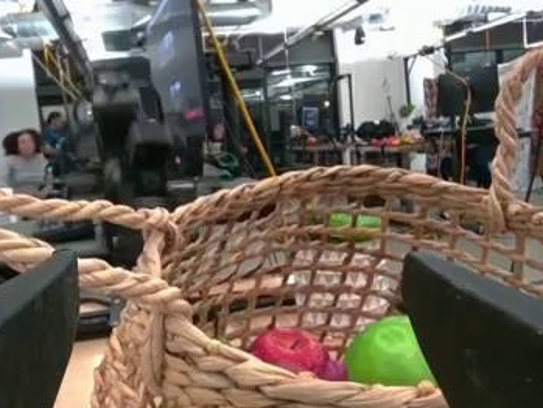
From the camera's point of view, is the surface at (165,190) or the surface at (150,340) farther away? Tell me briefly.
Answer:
Looks like the surface at (165,190).
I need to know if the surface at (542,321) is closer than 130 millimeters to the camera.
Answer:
Yes
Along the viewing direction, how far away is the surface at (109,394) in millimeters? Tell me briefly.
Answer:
Around 270 millimeters.
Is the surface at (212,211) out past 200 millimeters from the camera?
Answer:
Yes
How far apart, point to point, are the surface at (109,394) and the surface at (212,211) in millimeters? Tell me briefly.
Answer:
My estimate is 142 millimeters.
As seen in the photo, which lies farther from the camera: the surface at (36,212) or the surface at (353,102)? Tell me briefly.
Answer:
I'd go with the surface at (353,102).
